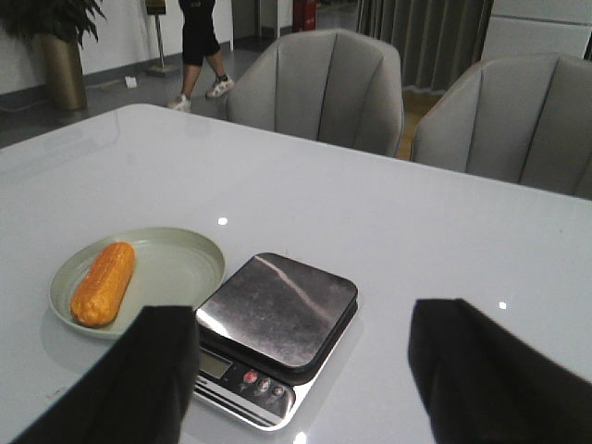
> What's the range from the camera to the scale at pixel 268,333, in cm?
44.0
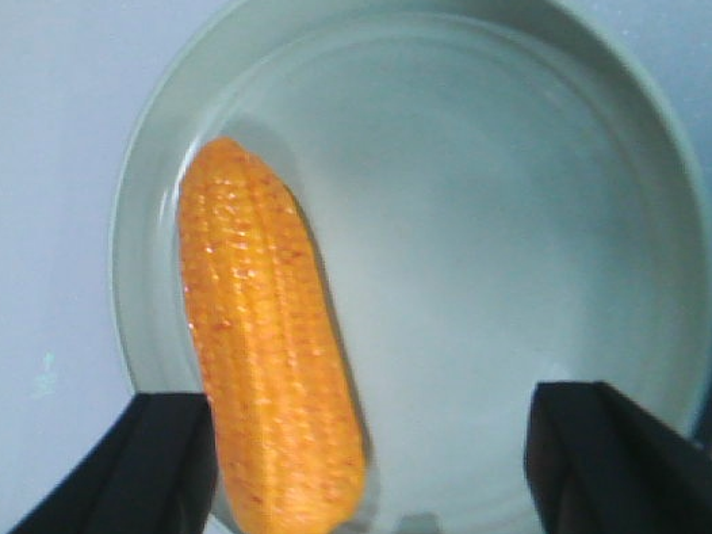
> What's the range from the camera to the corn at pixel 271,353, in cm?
20.0
